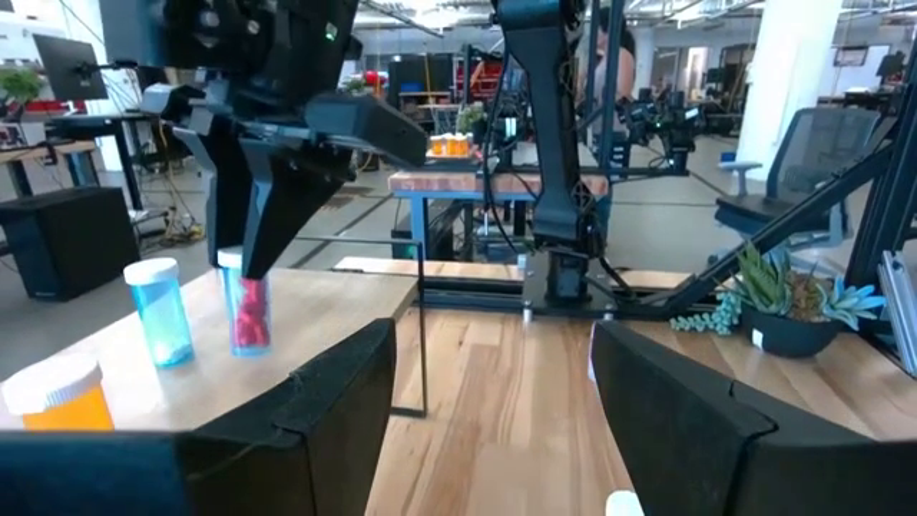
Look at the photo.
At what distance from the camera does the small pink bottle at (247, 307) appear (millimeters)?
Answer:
Roughly 269 mm.
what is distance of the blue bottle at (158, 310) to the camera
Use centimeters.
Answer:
Somewhere near 27.4 cm.
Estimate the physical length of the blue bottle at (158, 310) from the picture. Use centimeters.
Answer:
Best guess, 6.8 cm.
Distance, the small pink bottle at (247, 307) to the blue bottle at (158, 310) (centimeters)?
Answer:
Roughly 5.6 cm.
